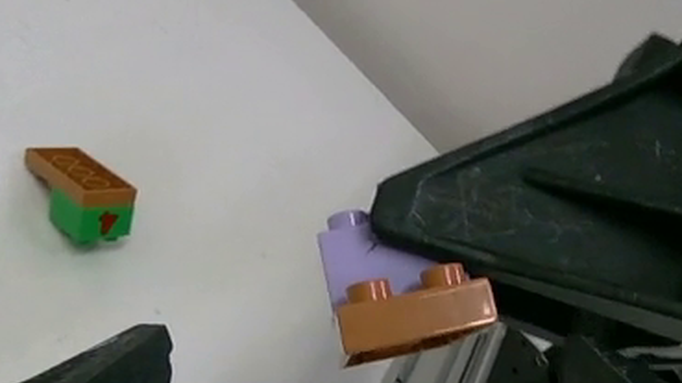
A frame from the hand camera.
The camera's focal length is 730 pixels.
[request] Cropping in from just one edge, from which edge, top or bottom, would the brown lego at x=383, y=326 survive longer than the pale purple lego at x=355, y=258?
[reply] Top.
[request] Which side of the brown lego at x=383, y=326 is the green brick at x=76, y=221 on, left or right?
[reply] Left.
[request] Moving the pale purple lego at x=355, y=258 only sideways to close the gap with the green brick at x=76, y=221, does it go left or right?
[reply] Left.
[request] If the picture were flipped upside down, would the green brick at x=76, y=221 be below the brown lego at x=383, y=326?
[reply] Yes.
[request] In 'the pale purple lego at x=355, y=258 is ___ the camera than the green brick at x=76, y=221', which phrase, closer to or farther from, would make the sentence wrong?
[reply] Farther from.
